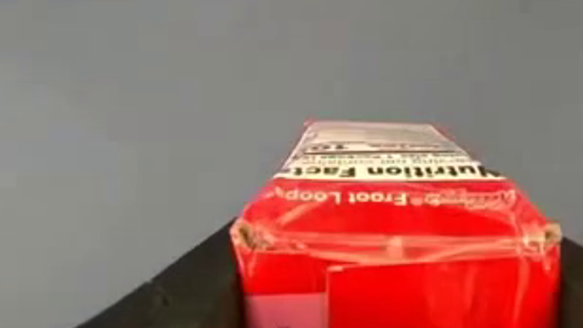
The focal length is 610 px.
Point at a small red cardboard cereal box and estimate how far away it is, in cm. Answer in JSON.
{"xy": [397, 244], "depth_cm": 7.6}
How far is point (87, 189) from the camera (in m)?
0.272
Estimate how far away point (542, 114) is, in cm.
26.4
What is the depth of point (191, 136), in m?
0.273
